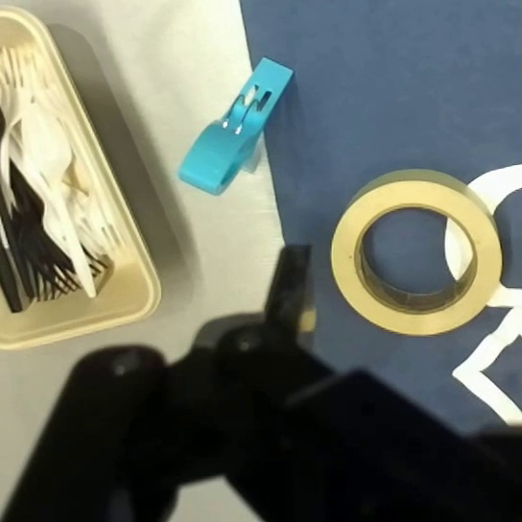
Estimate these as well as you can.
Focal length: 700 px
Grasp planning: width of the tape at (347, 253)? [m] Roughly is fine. About 0.11 metres
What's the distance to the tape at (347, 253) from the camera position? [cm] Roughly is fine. About 48 centimetres
